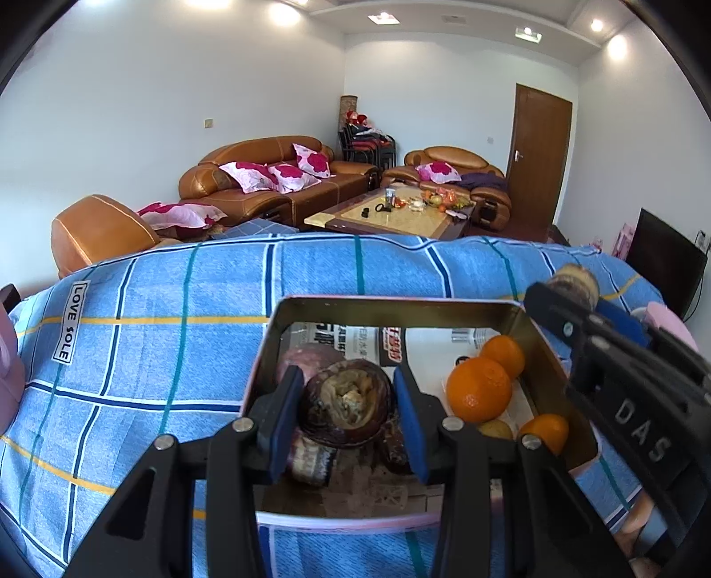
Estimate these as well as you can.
| can see the blue checked cloth | yes |
| farther item, pixel (467, 306) vs pixel (179, 239) | pixel (179, 239) |
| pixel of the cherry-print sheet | cherry-print sheet not visible |
